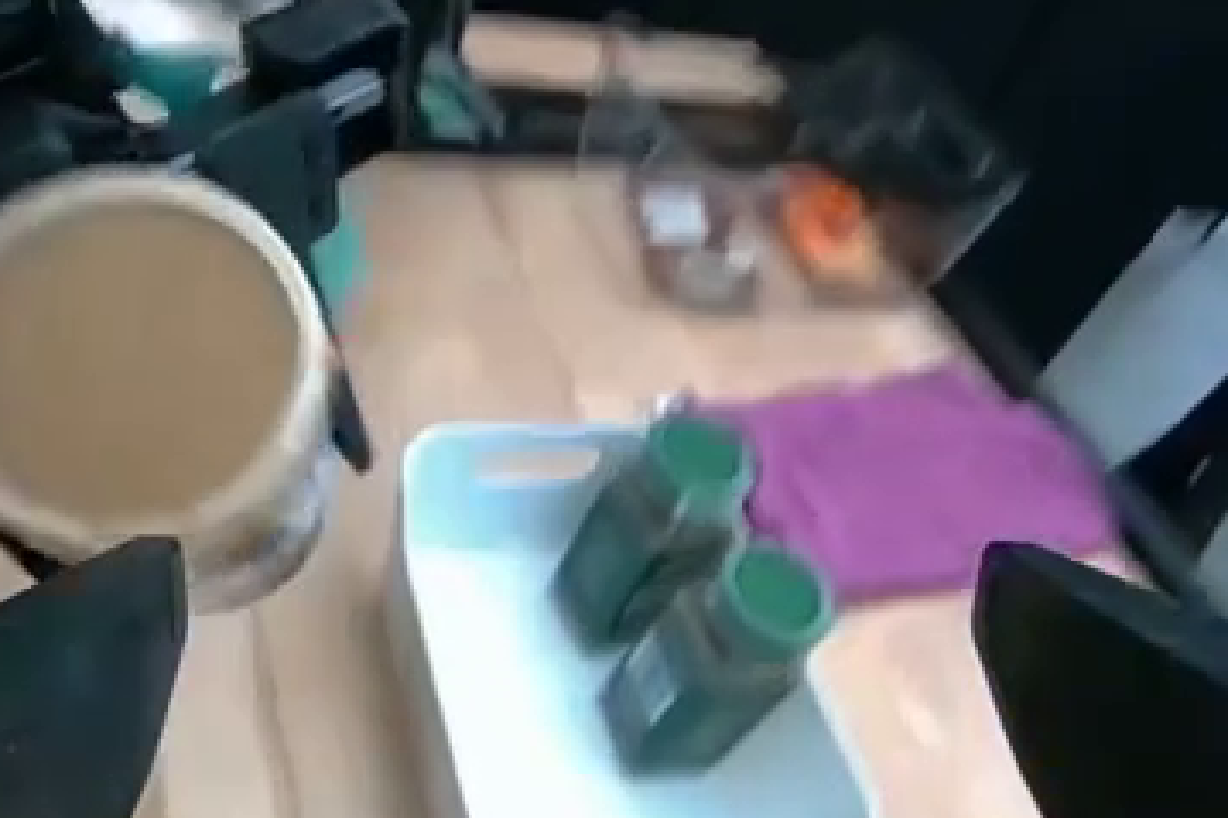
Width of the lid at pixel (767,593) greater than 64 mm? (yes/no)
no
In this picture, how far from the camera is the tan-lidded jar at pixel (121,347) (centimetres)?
17.3 cm
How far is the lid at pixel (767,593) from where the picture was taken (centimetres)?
39.2 cm
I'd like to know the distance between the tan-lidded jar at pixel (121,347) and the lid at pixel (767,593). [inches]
11.1 in
